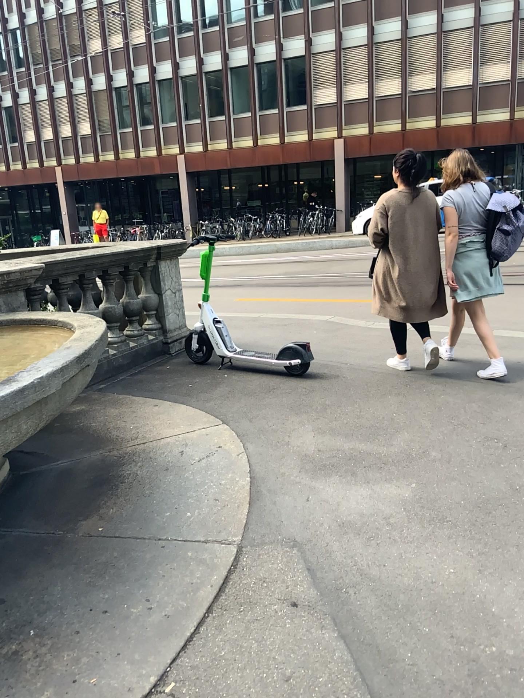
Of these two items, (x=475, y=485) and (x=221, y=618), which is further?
(x=475, y=485)

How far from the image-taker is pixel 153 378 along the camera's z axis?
4668 mm

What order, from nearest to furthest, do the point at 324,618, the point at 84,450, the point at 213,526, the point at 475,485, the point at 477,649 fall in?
the point at 477,649 < the point at 324,618 < the point at 213,526 < the point at 475,485 < the point at 84,450

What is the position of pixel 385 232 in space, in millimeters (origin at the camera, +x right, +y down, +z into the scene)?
(915, -809, 4293)

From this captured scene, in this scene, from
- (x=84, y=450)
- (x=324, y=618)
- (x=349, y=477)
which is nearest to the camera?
(x=324, y=618)

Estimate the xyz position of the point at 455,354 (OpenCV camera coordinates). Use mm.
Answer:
(1576, 106, 4703)

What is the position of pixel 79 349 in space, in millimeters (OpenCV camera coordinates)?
(-828, 35, 2650)

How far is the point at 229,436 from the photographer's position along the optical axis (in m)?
3.52

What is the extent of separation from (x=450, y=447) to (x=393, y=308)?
153cm

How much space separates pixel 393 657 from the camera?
5.95 ft

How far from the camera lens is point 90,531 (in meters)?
2.57

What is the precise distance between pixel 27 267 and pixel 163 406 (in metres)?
1.30

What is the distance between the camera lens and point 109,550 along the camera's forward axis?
2.43 m

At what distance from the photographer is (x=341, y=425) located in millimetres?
3578

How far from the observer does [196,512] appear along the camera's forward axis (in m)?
2.69

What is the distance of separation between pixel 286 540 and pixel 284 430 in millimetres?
1150

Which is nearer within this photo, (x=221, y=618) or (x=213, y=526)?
(x=221, y=618)

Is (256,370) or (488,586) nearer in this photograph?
(488,586)

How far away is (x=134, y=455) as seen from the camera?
3324 millimetres

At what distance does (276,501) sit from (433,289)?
7.62ft

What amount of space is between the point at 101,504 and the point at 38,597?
2.13ft

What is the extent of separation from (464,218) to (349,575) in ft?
9.72

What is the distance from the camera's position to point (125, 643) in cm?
192
